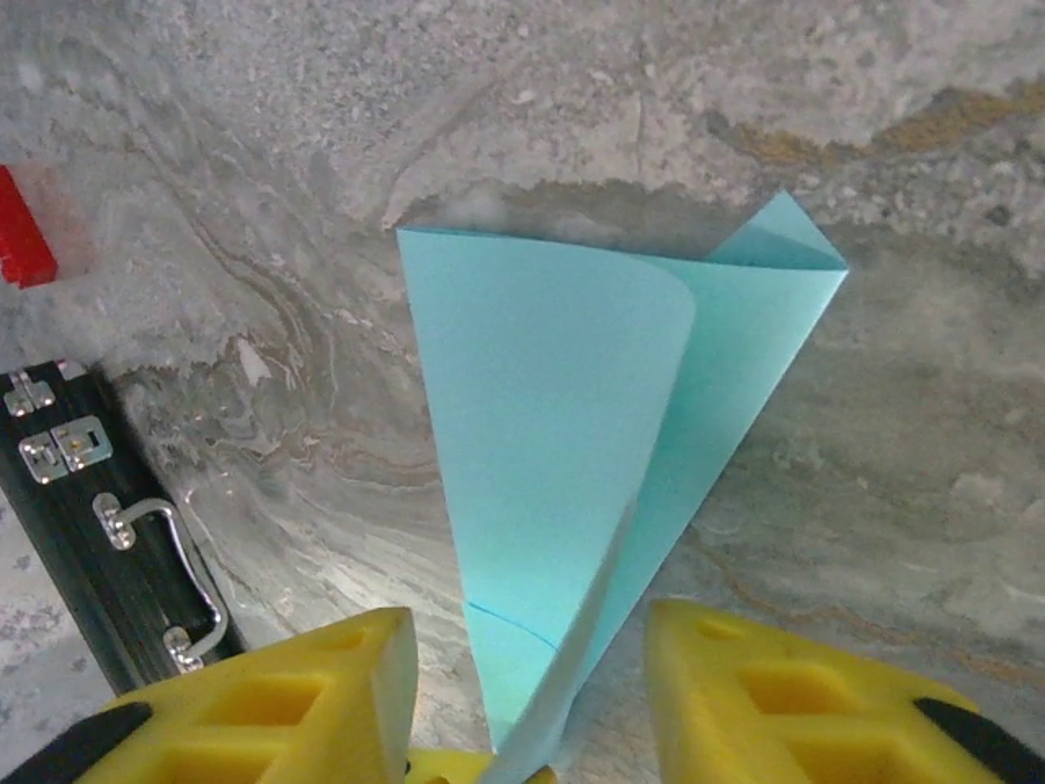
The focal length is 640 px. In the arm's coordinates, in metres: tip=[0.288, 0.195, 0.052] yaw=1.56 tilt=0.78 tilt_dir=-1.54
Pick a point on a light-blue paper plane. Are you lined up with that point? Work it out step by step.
Light-blue paper plane: pixel (600, 379)
Where the gripper would land if it went straight down: (668, 520)
Offset right in the picture ≈ -0.016 m
Offset up in the picture ≈ 0.024 m
Picture right, in the arm's axes = (cos(yaw), sin(yaw)) = (cos(1.56), sin(1.56)) = (0.011, 1.000)
Picture up, in the arm's axes = (-sin(yaw), cos(yaw)) = (-1.000, 0.011)
Move = offset right × picture right + offset up × picture up = -0.016 × (0.011, 1.000) + 0.024 × (-1.000, 0.011) = (-0.024, -0.016) m
Goal = tip + move = (0.288, 0.195) + (-0.024, -0.016) = (0.264, 0.179) m
Distance to move = √((-0.024)² + (-0.016)²) = 0.029 m
Lined up (within 0.02 m)? 0.029 ≥ 0.02, so no
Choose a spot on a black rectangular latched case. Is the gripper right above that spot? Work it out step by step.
Black rectangular latched case: pixel (106, 531)
Where the gripper would land if it went straight down: (668, 520)
Offset right in the picture ≈ -0.346 m
Offset up in the picture ≈ -0.169 m
Picture right, in the arm's axes = (cos(yaw), sin(yaw)) = (cos(1.56), sin(1.56)) = (0.011, 1.000)
Picture up, in the arm's axes = (-sin(yaw), cos(yaw)) = (-1.000, 0.011)
Move = offset right × picture right + offset up × picture up = -0.346 × (0.011, 1.000) + (-0.169) × (-1.000, 0.011) = (0.165, -0.348) m
Goal = tip + move = (0.288, 0.195) + (0.165, -0.348) = (0.453, -0.153) m
Distance to move = √(0.165² + (-0.348)²) = 0.385 m
Lined up (within 0.02 m)? 0.385 ≥ 0.02, so no
